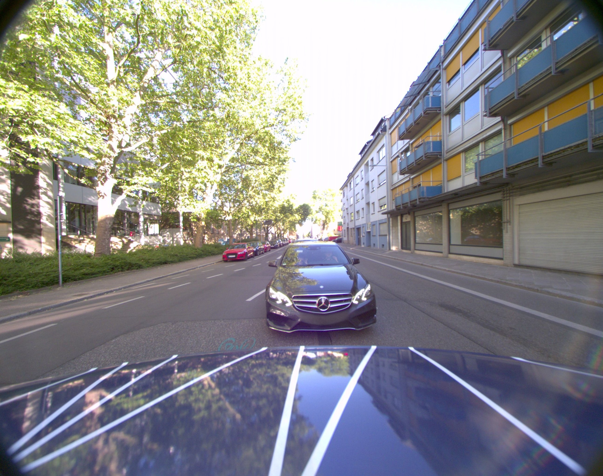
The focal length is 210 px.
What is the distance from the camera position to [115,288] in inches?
316

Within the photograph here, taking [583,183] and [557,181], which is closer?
[583,183]

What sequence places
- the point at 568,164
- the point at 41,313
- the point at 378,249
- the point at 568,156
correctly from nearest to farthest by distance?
the point at 41,313 → the point at 568,156 → the point at 568,164 → the point at 378,249

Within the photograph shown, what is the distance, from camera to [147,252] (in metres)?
13.4

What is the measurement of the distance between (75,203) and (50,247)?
28.7ft

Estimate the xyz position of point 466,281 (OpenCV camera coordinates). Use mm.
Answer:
(6061, 1526, 7831)

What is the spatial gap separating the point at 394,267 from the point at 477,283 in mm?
4194

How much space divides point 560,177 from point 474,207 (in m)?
3.80

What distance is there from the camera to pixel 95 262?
30.9ft

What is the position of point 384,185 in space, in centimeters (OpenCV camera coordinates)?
(873, -581, 2250)

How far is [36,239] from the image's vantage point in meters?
13.2

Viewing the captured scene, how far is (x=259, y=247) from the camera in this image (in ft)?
71.7

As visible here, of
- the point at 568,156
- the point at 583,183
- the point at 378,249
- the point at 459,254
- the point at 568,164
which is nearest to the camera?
the point at 568,156

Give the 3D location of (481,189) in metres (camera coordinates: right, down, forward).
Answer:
(7.96, -2.27, 9.41)

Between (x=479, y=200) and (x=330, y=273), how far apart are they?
1056 cm

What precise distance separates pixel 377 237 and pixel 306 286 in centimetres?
2334

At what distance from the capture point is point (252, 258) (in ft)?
61.9

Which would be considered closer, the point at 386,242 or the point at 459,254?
the point at 459,254

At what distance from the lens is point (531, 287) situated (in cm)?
632

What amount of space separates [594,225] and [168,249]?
69.1ft

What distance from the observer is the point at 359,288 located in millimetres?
3580

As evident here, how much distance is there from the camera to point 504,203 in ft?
29.8

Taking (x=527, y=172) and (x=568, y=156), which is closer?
(x=568, y=156)
